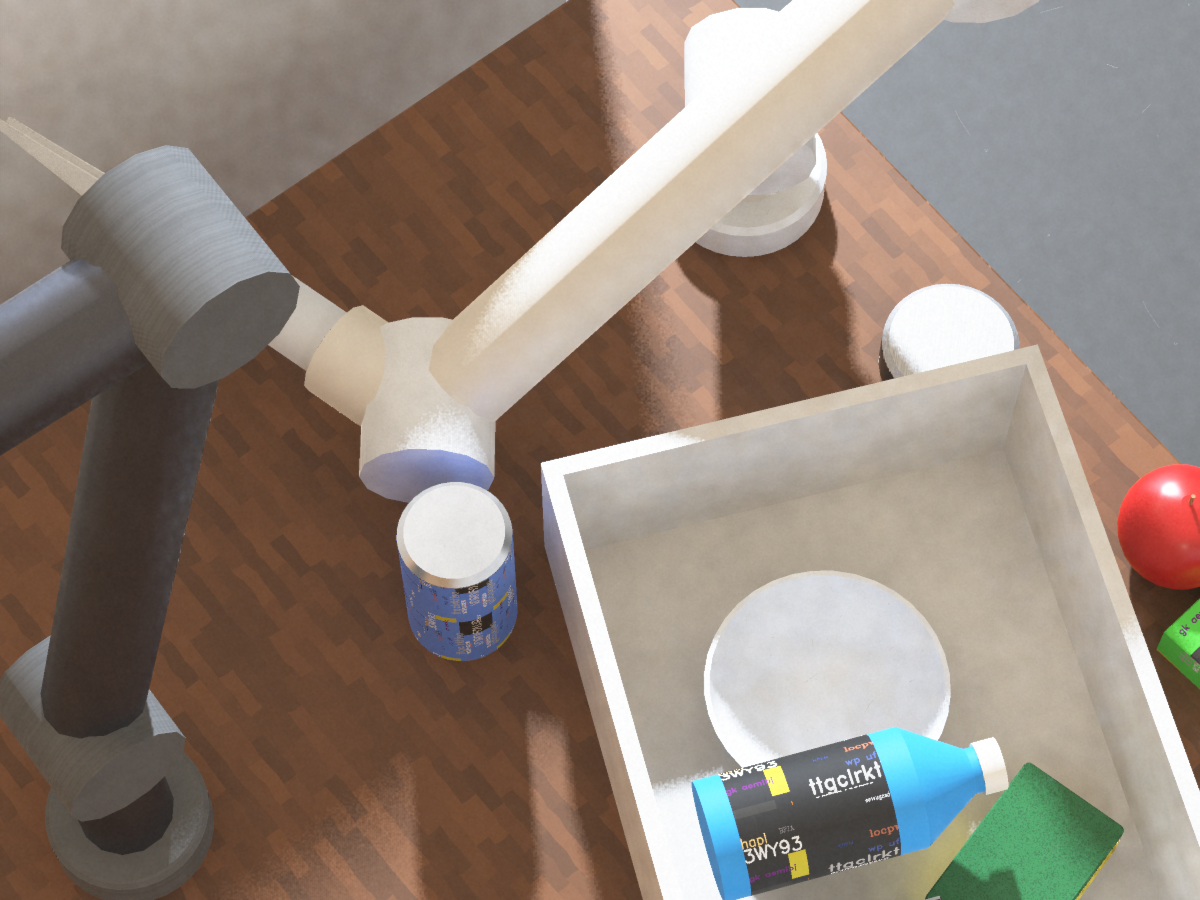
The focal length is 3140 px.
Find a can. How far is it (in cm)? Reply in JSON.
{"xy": [458, 570], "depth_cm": 177.3}
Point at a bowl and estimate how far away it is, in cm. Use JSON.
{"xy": [822, 667], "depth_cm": 187.1}
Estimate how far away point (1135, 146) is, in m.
2.936
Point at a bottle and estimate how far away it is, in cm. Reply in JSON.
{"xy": [837, 807], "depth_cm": 172.0}
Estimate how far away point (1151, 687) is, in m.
1.745
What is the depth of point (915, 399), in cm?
183.5
